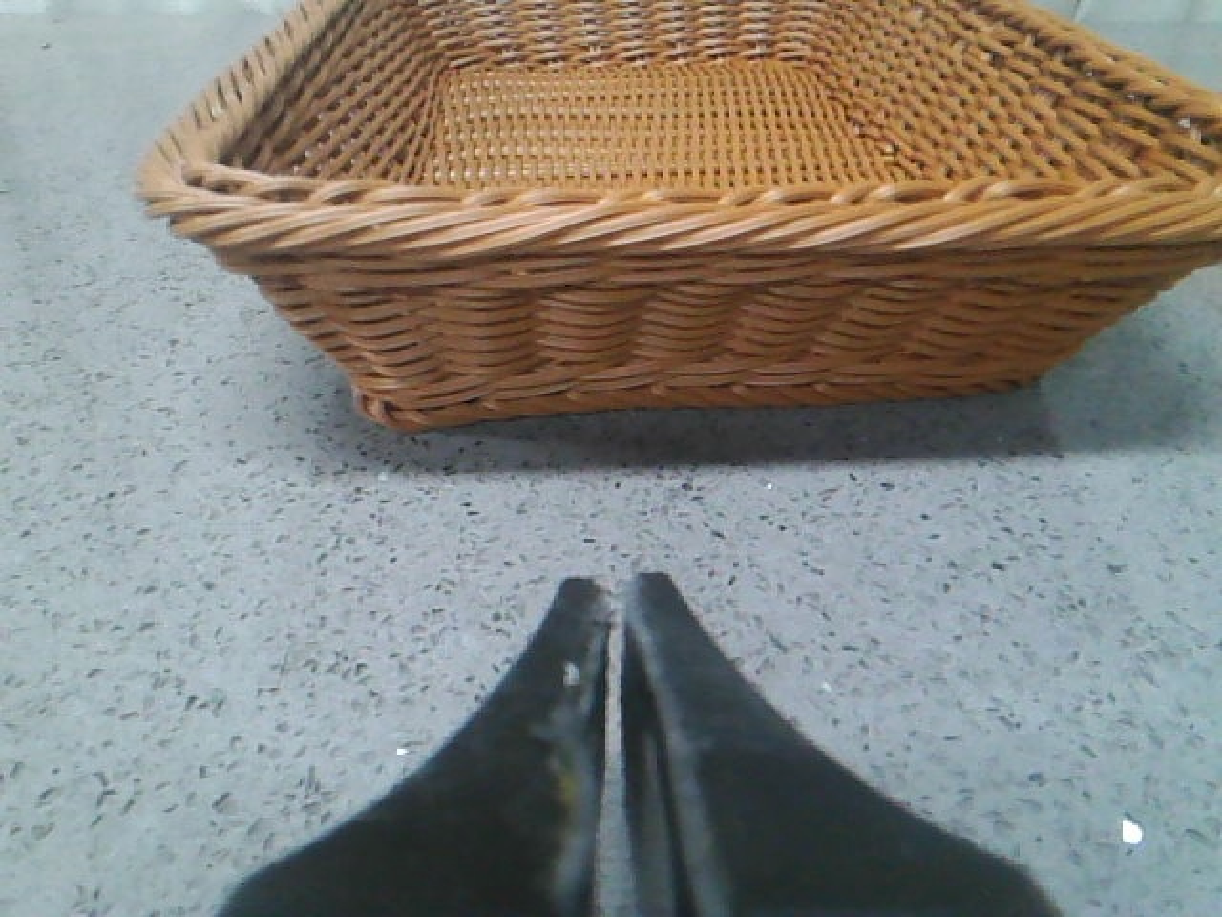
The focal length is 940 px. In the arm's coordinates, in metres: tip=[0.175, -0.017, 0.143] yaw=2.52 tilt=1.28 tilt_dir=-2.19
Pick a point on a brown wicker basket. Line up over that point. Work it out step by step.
Brown wicker basket: at (707, 268)
Going straight down, the gripper lands at: (596, 864)
Offset right in the picture: about 0.018 m
Offset up in the picture: about 0.090 m
Picture right, in the arm's axes = (cos(yaw), sin(yaw)) = (cos(2.52), sin(2.52)) = (-0.813, 0.582)
Picture up, in the arm's axes = (-sin(yaw), cos(yaw)) = (-0.582, -0.813)
Move = offset right * picture right + offset up * picture up = 0.018 * (-0.813, 0.582) + 0.090 * (-0.582, -0.813) = (-0.067, -0.063) m
Target = tip + move = (0.175, -0.017) + (-0.067, -0.063) = (0.108, -0.080) m
Length of the move = sqrt((-0.067)^2 + (-0.063)^2) = 0.092 m
Already lined up (within 0.02 m)? 0.092 >= 0.02, so no
